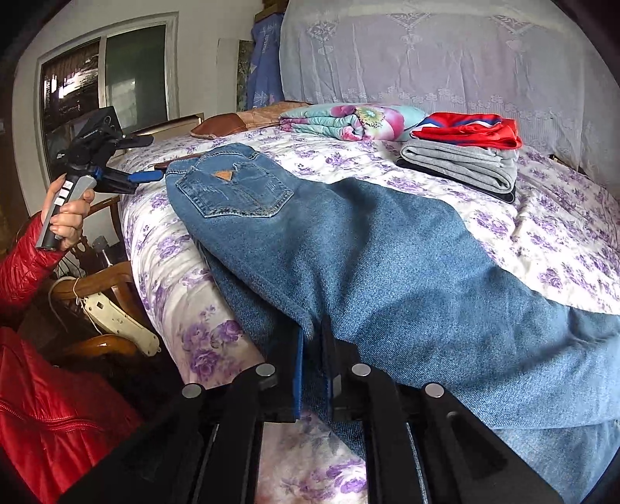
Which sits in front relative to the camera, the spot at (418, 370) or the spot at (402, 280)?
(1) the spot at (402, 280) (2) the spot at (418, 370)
(2) the spot at (418, 370)
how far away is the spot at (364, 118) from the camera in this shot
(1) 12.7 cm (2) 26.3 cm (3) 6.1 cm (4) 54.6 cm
(4) 54.6 cm
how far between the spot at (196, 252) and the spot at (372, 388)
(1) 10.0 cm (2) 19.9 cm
(2) 19.9 cm
